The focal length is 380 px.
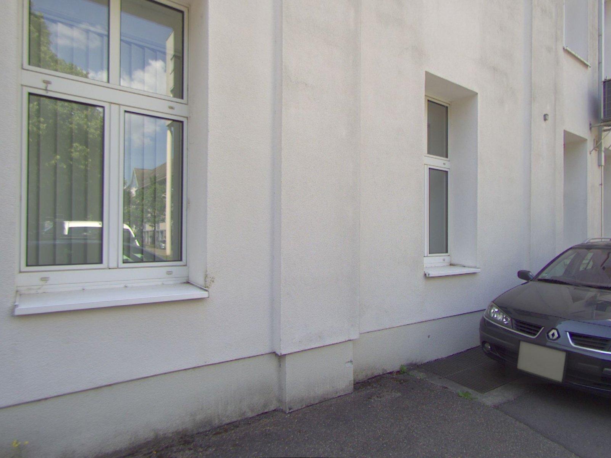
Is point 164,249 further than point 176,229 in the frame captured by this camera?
Yes

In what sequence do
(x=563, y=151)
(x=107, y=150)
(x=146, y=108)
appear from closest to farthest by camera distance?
(x=107, y=150), (x=146, y=108), (x=563, y=151)

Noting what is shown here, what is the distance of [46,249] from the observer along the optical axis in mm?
2950

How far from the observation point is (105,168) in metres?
2.76

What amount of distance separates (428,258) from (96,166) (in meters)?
4.07

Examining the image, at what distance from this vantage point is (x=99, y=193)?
2746 mm

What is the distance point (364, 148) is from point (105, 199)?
241 centimetres

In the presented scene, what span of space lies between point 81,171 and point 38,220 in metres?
0.51

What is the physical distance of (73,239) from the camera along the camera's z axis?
3072 mm

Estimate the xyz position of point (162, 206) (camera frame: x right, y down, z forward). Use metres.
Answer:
(-1.33, -0.20, 3.50)

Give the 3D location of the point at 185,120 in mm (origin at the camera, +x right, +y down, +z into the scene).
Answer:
(-974, -851, 3062)

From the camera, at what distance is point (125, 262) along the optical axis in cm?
281

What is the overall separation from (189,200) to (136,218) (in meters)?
0.77

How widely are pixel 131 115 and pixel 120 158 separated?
1.41 feet

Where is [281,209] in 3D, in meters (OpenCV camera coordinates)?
(-0.20, -0.15, 3.08)

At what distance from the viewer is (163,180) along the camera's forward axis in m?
3.56

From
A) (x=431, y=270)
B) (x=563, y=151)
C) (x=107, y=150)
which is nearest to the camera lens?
(x=107, y=150)

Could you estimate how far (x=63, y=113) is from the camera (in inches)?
120

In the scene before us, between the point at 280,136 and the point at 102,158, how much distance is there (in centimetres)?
134

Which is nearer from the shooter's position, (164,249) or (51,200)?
(51,200)

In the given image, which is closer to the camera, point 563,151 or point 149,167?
point 149,167

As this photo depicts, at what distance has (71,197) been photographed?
3.05 metres

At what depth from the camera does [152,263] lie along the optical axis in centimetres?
349
